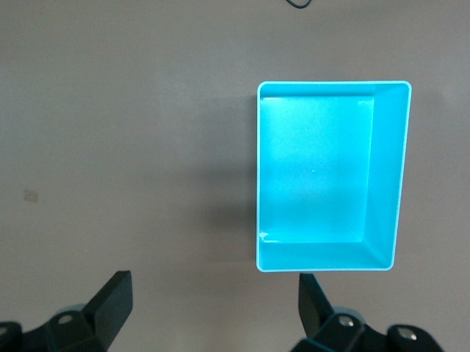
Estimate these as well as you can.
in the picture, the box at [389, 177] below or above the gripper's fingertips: above
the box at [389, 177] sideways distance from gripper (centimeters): right by 28.1
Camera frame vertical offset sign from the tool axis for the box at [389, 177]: up
